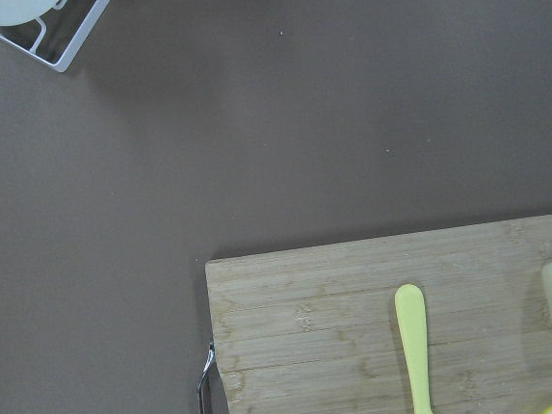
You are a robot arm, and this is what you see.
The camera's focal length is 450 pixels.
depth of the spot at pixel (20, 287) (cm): 35.6
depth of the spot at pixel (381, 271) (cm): 35.1
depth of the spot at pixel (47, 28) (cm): 37.3
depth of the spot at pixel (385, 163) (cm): 37.5
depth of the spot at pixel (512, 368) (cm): 34.8
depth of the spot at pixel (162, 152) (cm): 37.1
